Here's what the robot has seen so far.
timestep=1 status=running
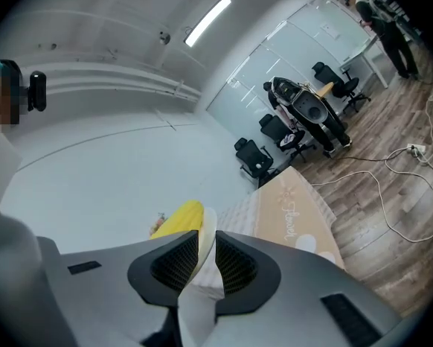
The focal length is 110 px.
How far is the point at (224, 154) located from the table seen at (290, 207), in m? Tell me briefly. About 2.13 m, straight-line.
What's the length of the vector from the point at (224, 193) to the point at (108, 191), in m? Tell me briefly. ~1.35 m
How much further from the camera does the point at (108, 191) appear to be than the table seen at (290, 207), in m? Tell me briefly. The point at (108, 191) is farther by 0.29 m.
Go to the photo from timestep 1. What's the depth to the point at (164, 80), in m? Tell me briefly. Around 1.49 m.
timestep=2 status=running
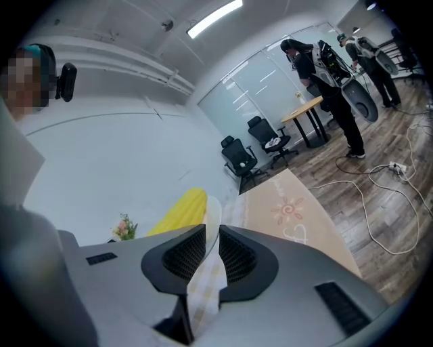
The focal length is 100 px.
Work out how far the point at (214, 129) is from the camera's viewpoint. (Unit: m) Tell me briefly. About 2.54 m from the camera.
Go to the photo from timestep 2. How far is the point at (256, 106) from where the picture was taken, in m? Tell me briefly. Estimated at 2.03 m.
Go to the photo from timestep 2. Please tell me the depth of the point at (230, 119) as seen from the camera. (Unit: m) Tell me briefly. Depth: 2.34 m.
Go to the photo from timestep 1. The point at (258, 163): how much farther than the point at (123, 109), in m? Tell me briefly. That's about 1.13 m.
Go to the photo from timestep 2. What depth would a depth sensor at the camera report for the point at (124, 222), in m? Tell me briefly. Roughly 0.43 m from the viewpoint.
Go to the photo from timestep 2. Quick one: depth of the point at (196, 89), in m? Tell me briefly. Around 2.24 m.
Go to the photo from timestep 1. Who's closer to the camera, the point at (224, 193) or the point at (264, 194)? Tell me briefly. the point at (264, 194)
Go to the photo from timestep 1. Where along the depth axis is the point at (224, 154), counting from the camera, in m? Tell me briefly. Estimated at 2.44 m.
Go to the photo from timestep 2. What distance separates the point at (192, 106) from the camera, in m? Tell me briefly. 2.44 m, roughly.
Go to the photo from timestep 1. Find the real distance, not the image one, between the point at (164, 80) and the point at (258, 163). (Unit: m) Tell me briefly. Best guess: 2.41 m.
